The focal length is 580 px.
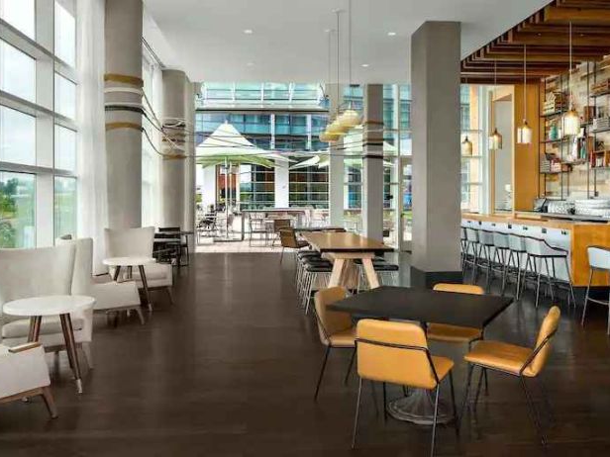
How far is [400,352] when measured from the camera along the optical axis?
2933 millimetres

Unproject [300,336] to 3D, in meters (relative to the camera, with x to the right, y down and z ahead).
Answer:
(-0.04, 1.05, 5.64)

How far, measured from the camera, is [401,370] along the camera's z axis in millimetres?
2952

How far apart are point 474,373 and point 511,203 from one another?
9233 mm

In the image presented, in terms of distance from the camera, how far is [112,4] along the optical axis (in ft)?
23.9

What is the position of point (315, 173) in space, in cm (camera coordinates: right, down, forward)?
(30, -158, 1677)

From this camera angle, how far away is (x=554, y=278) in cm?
764

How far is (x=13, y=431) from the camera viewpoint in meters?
3.37

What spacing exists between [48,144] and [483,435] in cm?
531

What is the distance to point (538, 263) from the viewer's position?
8329mm

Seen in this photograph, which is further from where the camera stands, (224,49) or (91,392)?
(224,49)

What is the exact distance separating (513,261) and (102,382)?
6.66 m

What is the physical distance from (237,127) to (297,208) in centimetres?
289

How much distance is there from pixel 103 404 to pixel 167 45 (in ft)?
25.7

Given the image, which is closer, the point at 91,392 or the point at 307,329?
the point at 91,392

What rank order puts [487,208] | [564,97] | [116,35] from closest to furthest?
[116,35]
[564,97]
[487,208]

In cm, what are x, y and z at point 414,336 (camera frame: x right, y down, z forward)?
(54, 53, 286)

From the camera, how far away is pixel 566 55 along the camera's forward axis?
9996mm

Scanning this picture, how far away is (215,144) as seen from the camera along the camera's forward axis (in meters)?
14.6

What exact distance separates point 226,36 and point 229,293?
407 centimetres

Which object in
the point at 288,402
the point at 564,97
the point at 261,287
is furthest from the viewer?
the point at 564,97

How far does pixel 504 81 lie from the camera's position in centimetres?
1229

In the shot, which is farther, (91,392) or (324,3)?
(324,3)
